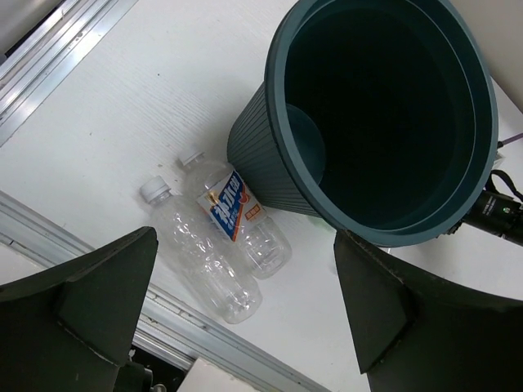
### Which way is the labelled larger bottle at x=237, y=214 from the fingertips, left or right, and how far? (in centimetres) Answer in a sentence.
The lateral offset of the labelled larger bottle at x=237, y=214 from the gripper fingertips is 1.8 cm to the left.

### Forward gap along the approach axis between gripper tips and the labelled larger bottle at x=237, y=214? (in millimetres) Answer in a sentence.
The forward offset of the labelled larger bottle at x=237, y=214 from the gripper's fingertips along the tool axis is 156 mm.

